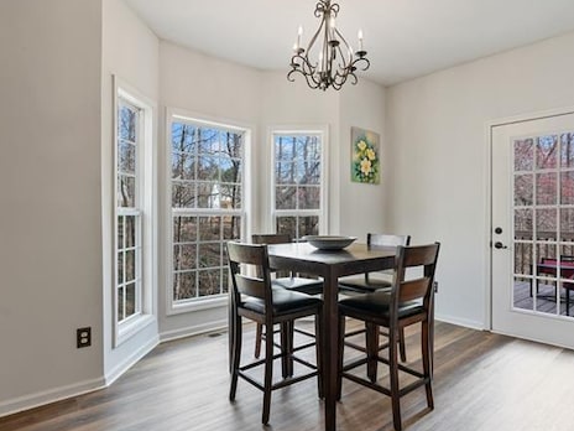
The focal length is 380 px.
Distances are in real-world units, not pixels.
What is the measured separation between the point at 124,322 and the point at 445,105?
364 cm

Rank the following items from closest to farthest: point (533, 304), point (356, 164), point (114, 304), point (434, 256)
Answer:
point (434, 256) → point (114, 304) → point (533, 304) → point (356, 164)

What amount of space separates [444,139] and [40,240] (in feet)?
12.0

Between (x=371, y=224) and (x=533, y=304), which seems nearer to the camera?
(x=533, y=304)

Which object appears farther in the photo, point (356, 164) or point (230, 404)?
point (356, 164)

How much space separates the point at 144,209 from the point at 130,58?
3.80ft

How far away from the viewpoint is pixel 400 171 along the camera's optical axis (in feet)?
14.4

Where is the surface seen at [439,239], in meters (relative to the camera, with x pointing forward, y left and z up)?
(4.03, -1.63, -0.26)

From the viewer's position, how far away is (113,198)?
2.60 metres

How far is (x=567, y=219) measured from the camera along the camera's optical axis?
3154mm

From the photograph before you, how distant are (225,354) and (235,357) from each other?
0.81 m

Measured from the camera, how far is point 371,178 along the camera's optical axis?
14.1ft

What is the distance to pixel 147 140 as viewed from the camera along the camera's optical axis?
321 cm

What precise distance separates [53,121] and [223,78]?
5.89 ft

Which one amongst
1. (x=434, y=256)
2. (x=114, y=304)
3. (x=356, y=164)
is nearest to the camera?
(x=434, y=256)

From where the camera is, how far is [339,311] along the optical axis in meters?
2.14

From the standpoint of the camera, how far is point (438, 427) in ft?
6.42

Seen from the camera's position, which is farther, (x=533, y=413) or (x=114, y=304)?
(x=114, y=304)

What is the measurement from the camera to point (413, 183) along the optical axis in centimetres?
426

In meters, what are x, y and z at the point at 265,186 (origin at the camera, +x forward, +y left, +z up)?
(3.96, 0.22, 0.30)

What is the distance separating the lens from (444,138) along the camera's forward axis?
397 cm

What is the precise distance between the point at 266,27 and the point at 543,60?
2.39 meters

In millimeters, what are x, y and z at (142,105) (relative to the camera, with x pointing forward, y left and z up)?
(3098, 1148, 873)
